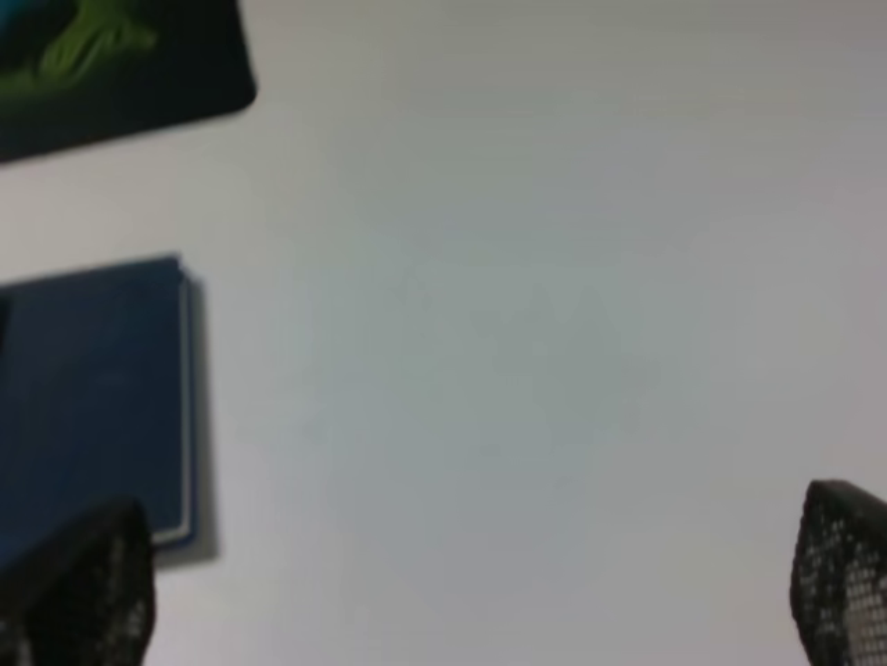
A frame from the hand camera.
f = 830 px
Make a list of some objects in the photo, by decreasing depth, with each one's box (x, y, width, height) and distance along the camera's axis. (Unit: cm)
black mouse pad: [0, 0, 255, 161], 52.8 cm
dark blue book: [0, 258, 194, 304], 39.5 cm

